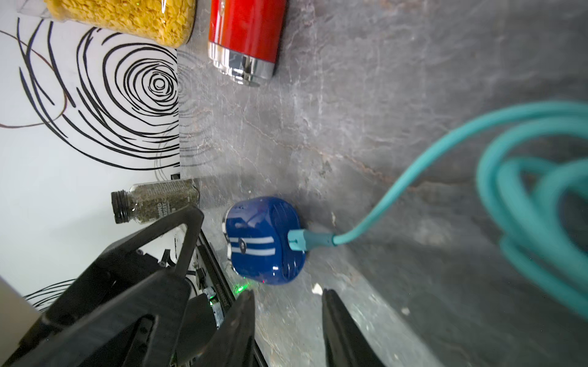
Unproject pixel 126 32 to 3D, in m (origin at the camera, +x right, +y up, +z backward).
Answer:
(-0.189, 0.164, -0.242)

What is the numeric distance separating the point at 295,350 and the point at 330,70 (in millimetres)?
191

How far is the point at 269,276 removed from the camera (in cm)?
12.6

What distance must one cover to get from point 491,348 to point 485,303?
0.048ft

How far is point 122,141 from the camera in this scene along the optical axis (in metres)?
0.40

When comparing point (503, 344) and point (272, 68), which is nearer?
point (503, 344)

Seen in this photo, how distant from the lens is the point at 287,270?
122 millimetres

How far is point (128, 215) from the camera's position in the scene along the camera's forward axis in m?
0.28

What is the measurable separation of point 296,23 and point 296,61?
0.75 inches

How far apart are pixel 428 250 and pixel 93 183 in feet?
1.77

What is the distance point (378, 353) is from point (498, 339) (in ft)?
0.18

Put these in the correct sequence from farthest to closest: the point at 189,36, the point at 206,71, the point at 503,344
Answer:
the point at 189,36
the point at 206,71
the point at 503,344

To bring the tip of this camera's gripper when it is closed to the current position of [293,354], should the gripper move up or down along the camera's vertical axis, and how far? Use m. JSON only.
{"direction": "down", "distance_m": 0.082}

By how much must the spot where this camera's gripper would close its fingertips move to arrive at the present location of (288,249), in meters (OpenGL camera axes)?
(0.000, 0.014, -0.026)

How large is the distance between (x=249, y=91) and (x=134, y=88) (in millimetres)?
330

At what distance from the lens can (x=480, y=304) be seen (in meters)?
0.07

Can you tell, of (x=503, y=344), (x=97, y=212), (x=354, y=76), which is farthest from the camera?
(x=97, y=212)

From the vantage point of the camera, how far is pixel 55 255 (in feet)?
1.36

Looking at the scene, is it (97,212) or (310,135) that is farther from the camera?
(97,212)

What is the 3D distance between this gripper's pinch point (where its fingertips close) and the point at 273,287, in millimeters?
94

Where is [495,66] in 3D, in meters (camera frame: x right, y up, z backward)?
(0.062, 0.032, -0.061)

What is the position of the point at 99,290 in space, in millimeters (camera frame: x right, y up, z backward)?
(-128, -69, -140)

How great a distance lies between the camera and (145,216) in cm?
28.9

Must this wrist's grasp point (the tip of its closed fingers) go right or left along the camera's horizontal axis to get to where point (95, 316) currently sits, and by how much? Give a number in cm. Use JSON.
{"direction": "left", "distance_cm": 6.9}

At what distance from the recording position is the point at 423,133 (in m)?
0.08

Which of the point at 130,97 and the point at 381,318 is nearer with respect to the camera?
the point at 381,318

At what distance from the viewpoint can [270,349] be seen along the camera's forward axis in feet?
0.66
